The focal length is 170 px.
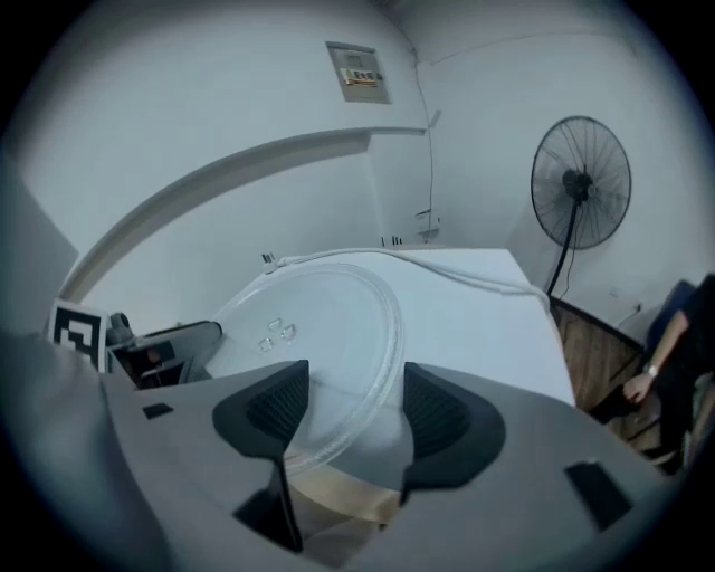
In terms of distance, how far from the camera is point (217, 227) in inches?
31.61

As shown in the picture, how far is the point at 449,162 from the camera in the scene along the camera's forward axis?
1229 millimetres

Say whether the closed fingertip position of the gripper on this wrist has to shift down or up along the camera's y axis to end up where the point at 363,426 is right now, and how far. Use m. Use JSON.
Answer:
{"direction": "down", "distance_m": 0.038}

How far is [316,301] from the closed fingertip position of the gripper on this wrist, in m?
0.111

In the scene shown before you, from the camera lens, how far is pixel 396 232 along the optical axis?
150.5 cm

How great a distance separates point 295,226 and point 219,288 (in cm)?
65.7

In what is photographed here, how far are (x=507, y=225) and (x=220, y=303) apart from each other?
225.9cm

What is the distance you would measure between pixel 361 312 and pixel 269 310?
0.132m

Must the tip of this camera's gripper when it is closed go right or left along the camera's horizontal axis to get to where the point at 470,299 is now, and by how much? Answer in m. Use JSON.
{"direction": "right", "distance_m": 0.116}

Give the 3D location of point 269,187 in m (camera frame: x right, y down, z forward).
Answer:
(-0.551, -0.584, 0.902)

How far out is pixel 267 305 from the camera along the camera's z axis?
22.5cm

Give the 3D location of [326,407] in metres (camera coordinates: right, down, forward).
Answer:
(-0.022, 0.090, 0.102)

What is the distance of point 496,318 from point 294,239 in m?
1.183

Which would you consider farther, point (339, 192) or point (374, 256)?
point (339, 192)

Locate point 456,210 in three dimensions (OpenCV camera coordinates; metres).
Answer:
(0.940, -0.673, 1.415)

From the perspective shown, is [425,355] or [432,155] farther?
[432,155]

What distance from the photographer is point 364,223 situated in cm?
139.5

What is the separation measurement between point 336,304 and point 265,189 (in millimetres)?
1071

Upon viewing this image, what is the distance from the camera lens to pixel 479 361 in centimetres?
10.0

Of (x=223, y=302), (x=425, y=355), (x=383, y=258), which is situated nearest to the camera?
(x=425, y=355)

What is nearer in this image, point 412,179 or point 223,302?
point 223,302

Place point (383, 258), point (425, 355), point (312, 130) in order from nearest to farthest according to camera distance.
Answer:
point (425, 355)
point (383, 258)
point (312, 130)

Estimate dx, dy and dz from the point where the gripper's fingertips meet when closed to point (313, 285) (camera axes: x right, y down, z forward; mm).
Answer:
(-55, -47, 122)

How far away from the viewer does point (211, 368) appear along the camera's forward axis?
5.62 inches

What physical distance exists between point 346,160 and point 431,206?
0.974 meters

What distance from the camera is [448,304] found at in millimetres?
150

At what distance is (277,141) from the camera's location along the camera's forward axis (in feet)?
2.382
